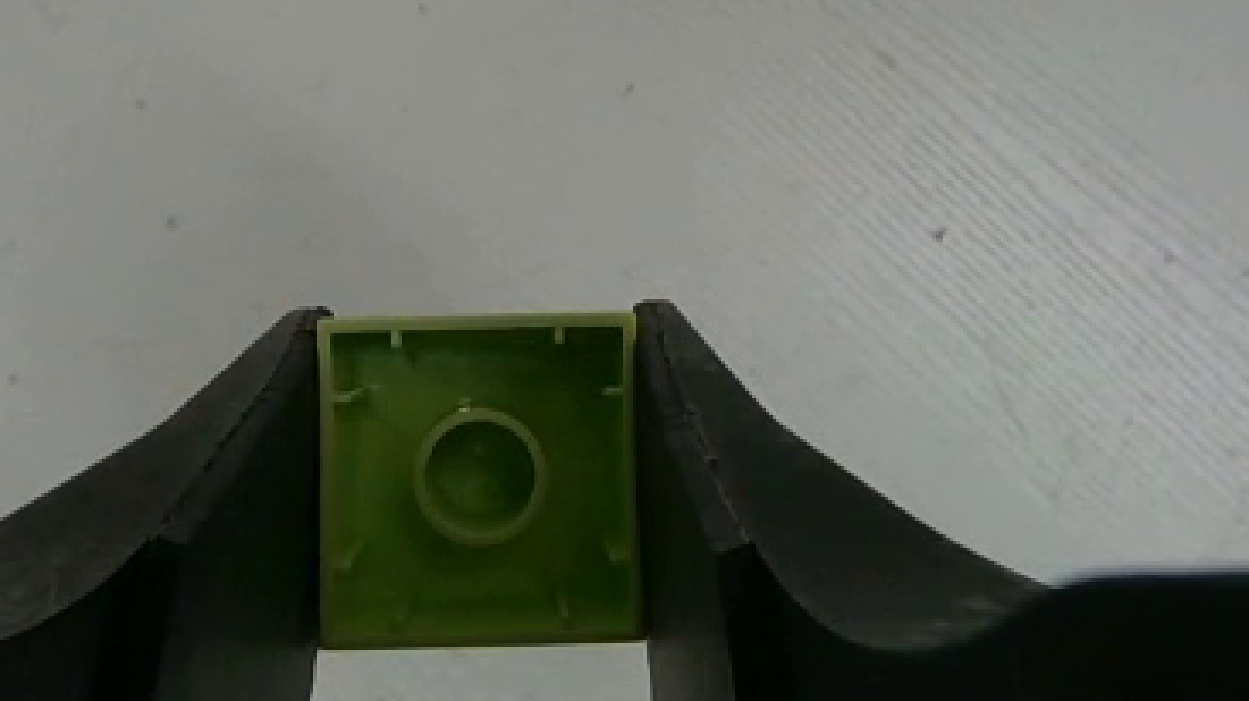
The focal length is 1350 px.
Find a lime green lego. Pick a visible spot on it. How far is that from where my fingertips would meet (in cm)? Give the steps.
Where the fingertips would meet: at (486, 337), depth ≈ 14.9 cm
Lime green lego: at (478, 433), depth ≈ 13.1 cm
Forward = object depth - fingertip depth = 13.1 - 14.9 = -1.8 cm
Right of the fingertips ≈ 0.0 cm
Down from the fingertips ≈ 0.7 cm
Distance = √(forward² + right² + down²) = √((-1.8)² + 0.0² + 0.7²) = 1.9 cm
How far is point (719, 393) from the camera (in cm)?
11.3
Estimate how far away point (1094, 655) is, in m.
0.033
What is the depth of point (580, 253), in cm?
35.3
